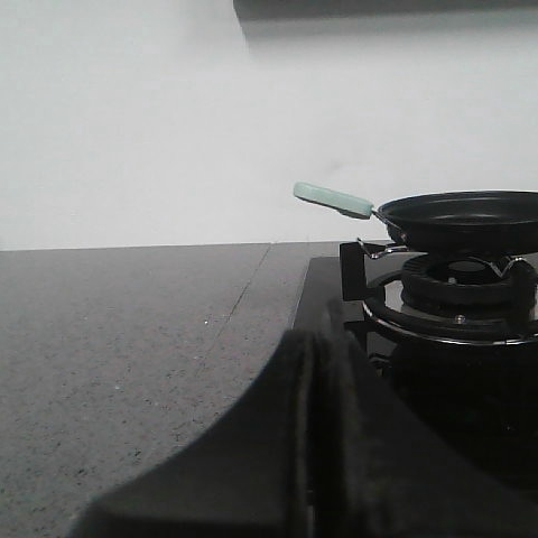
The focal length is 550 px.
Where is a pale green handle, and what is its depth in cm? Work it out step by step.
Pixel: (352, 206)
Edges: (294, 189), (371, 212)
Size in pixels = √((371 − 294)² + (212 − 189)²) = 80 px
True size ≈ 6.3 cm
Depth = focal length × true size / size in pixels = 550 × 6.3 / 80 = 43.3 cm
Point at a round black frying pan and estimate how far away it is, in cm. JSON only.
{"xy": [454, 229], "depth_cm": 38.1}
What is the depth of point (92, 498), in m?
0.260
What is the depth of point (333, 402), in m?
0.098
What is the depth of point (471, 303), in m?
0.419
